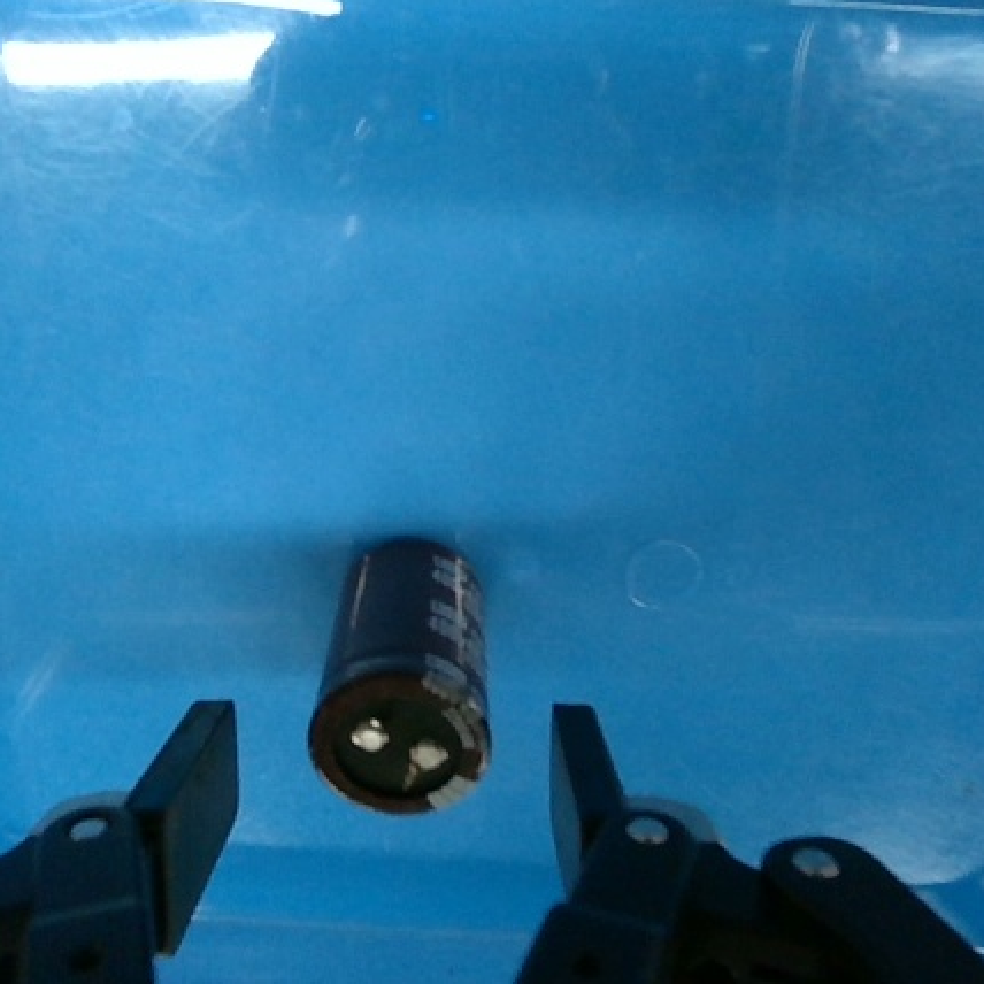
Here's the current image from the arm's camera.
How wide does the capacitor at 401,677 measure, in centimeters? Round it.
It measures about 3 cm.
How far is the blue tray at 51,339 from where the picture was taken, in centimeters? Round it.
It's about 17 cm away.
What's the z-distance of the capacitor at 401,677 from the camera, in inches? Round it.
Around 6 in.
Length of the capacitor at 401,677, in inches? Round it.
close to 2 in
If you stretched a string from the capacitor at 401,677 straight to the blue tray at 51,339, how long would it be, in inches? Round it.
approx 4 in
